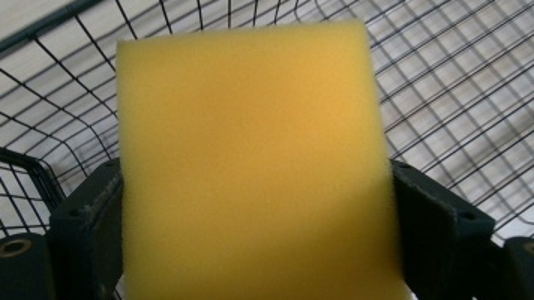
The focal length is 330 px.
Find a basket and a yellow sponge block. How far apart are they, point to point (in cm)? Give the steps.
Basket: at (3, 153), depth ≈ 12.7 cm
Yellow sponge block: at (261, 239), depth ≈ 8.0 cm
Difference in the image plane ≈ 9.8 cm
Depth difference = 12.7 - 8.0 = 4.7 cm
Total distance = sqrt(difference in the image plane^2 + depth difference^2) = sqrt(9.8^2 + 4.7^2) = 10.9 cm
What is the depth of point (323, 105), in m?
0.09
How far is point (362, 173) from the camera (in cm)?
8.3
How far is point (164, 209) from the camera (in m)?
0.08
